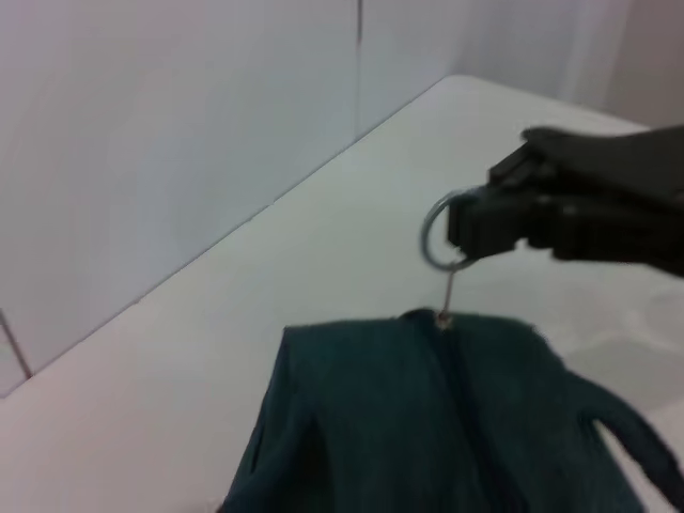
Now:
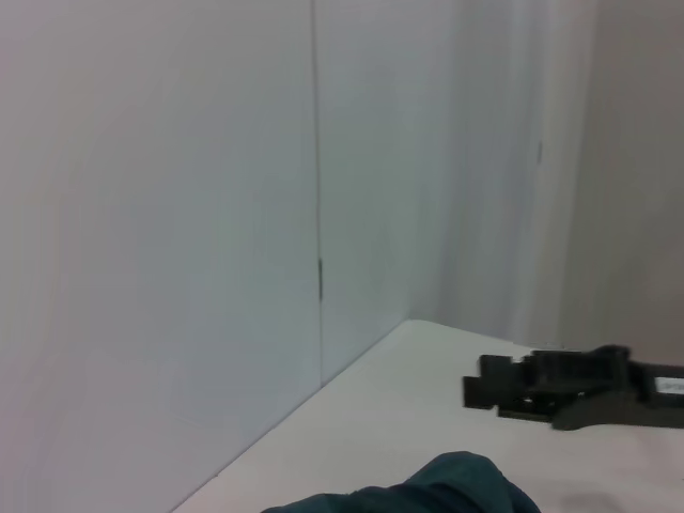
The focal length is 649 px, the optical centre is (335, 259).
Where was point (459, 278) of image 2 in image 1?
[510, 25]
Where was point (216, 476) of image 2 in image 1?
[245, 220]
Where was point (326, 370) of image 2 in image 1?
[358, 121]
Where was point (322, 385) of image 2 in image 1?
[353, 137]
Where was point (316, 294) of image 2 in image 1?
[352, 33]
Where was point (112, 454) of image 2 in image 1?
[138, 193]
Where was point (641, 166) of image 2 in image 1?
out of view
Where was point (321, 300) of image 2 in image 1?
[356, 41]
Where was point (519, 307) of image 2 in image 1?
[571, 63]
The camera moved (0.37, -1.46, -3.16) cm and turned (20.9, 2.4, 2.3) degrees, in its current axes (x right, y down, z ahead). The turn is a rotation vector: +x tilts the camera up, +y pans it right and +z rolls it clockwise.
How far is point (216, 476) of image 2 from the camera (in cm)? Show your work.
Same point in image 1: (245, 220)
Lens distortion: small
With the camera's turn undone = (245, 220) rotated by (-20.9, -2.4, -2.3) degrees = (215, 468)
Disparity in y = 468 − 476 = -8 px, too small to triangulate
Depth by eye ≈ 57.0 cm
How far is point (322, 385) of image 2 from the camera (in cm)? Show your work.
Same point in image 1: (353, 137)
Lens distortion: small
With the camera's turn undone = (353, 137) rotated by (-20.9, -2.4, -2.3) degrees = (325, 376)
Disparity in y = 376 − 385 = -9 px, too small to triangulate
Depth by eye ≈ 69.4 cm
